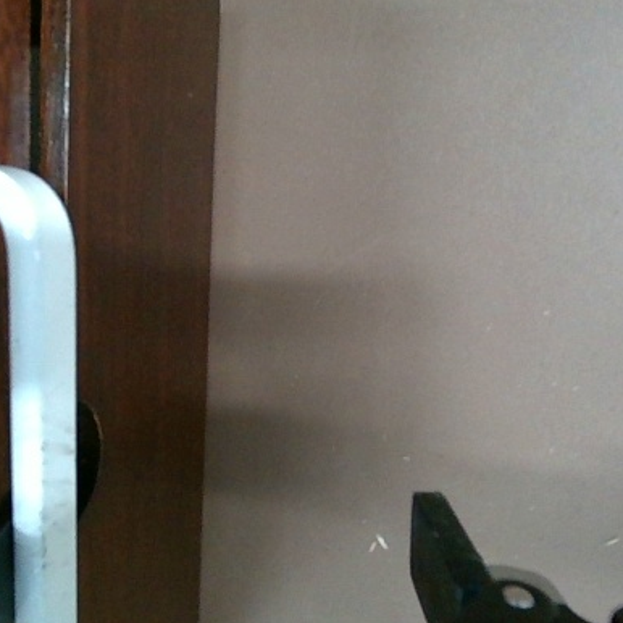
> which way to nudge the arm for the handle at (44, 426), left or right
Confirmed: left.
